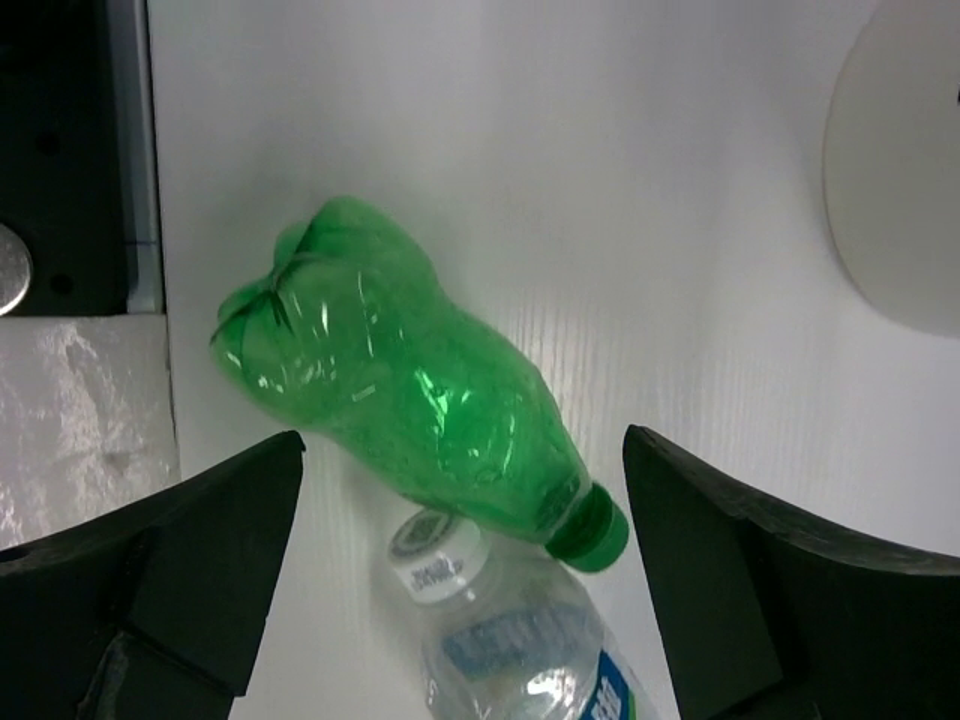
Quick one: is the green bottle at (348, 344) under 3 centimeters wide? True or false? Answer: False.
